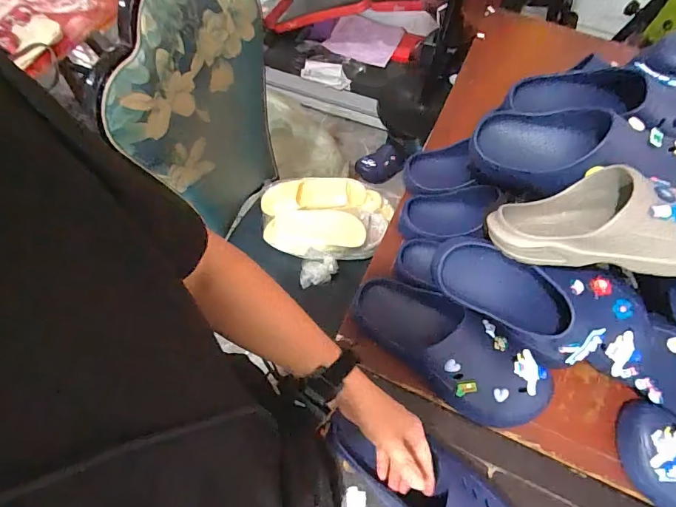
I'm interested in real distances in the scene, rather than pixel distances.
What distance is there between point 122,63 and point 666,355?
90.7cm

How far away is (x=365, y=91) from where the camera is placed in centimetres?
198.7

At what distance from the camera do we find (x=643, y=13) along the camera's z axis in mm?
1488

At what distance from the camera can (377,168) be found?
5.760 feet

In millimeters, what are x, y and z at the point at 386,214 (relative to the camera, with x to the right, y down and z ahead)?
(129, -103, 1097)

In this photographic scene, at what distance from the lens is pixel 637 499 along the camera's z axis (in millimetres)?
547

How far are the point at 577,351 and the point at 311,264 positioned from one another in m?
0.701

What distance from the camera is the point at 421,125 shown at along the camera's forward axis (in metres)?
1.962

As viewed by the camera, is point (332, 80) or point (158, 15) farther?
point (332, 80)

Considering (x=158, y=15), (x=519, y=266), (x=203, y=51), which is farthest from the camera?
(x=203, y=51)

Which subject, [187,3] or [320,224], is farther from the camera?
[320,224]

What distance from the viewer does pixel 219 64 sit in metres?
0.824

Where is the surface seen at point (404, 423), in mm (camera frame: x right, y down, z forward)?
(75, 190, 460)

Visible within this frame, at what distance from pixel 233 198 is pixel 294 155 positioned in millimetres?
550

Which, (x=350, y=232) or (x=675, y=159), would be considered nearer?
(x=675, y=159)

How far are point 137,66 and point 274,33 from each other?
5.089 ft

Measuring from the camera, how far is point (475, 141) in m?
0.629

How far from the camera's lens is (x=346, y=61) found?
2.039m

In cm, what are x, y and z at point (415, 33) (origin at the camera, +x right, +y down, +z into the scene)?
(36.0, -102.5, 192.0)

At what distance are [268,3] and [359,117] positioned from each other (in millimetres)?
809

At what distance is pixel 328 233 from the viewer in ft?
3.431

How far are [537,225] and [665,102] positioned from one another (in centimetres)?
25.0

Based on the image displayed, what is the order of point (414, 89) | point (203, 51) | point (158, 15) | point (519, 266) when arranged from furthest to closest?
point (414, 89) > point (203, 51) > point (158, 15) > point (519, 266)
